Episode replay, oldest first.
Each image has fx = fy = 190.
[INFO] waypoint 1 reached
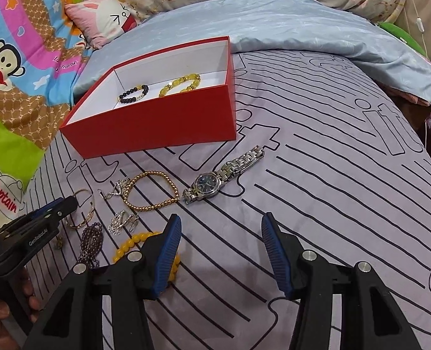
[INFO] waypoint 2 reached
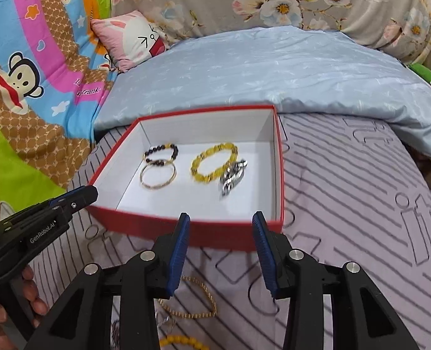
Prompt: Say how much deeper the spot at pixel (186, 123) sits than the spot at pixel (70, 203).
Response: 16.4 centimeters

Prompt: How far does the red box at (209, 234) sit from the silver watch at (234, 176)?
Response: 10.5 centimeters

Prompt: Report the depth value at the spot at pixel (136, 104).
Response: 42.9 centimeters

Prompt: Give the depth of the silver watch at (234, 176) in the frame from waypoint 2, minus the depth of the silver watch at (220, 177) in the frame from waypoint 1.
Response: 7.5 centimeters

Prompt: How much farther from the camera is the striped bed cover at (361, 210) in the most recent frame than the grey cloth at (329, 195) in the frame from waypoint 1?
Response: 3.5 centimeters

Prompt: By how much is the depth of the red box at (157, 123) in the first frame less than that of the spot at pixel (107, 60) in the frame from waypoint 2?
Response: 45.6 centimeters

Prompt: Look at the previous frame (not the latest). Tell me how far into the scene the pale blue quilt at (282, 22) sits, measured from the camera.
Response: 38.7 centimeters

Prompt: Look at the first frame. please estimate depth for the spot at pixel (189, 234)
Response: 16.0 centimeters

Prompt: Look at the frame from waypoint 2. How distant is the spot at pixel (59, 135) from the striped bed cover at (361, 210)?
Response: 63.8 centimeters

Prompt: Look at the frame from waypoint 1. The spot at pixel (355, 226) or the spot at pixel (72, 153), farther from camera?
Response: The spot at pixel (72, 153)

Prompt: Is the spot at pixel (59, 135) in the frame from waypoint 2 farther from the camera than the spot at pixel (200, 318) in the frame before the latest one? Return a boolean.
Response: True

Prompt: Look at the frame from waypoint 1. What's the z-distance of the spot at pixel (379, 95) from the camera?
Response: 21.1 centimeters

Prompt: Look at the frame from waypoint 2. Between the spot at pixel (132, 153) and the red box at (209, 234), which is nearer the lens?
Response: The red box at (209, 234)

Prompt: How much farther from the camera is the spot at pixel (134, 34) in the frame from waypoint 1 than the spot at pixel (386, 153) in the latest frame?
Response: 38.2 centimeters

